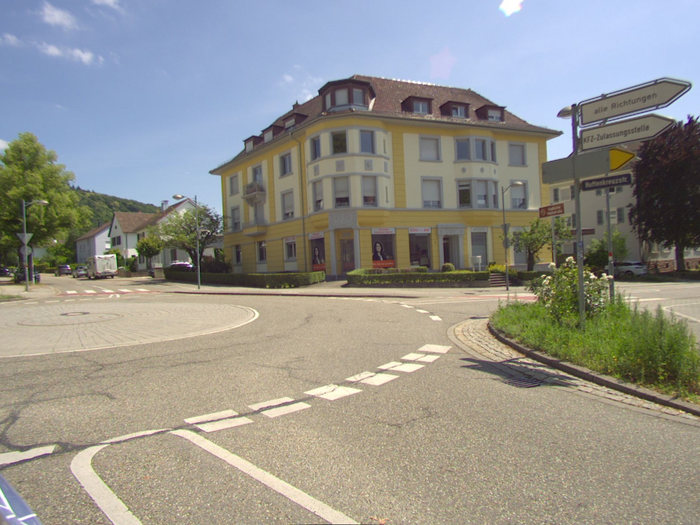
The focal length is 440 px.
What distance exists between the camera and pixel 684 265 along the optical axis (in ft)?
132

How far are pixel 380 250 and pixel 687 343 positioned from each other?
25.6m

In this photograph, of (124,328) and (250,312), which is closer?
(124,328)

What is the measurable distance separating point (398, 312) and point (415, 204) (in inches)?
773

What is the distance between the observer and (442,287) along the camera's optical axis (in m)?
25.7

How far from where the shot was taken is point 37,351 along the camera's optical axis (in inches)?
298

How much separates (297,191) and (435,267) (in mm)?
11790

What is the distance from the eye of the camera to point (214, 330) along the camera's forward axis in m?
10.2

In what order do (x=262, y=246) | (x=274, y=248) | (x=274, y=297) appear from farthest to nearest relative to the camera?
1. (x=262, y=246)
2. (x=274, y=248)
3. (x=274, y=297)

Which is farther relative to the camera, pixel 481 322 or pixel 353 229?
pixel 353 229

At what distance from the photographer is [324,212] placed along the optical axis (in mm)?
29670

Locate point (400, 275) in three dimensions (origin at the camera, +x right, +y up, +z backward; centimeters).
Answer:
(290, -74, -2504)

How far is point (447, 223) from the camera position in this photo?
106 ft

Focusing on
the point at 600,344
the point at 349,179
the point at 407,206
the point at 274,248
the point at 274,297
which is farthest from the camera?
the point at 274,248

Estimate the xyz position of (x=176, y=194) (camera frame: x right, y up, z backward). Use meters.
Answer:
(-10.51, 3.96, -26.10)

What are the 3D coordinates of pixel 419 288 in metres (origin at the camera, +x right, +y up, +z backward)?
(3.94, -1.42, -24.82)

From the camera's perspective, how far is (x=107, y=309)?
1431 centimetres

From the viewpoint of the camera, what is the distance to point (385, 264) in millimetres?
30720

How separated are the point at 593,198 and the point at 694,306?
36.9 meters

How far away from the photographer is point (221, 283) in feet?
99.6

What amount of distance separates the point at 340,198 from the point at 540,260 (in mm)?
17090

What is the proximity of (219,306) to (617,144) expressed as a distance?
39.3 ft

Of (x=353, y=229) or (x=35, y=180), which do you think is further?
(x=35, y=180)
